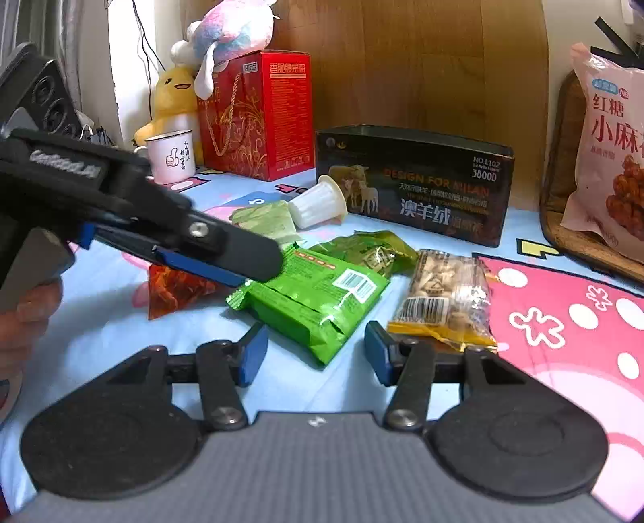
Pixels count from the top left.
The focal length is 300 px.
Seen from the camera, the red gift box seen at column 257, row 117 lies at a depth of 39cm.
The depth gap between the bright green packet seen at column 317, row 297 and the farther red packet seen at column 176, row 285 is 3cm.
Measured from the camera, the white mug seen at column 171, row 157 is 45cm away.
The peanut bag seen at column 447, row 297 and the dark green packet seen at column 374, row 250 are 8cm apart.
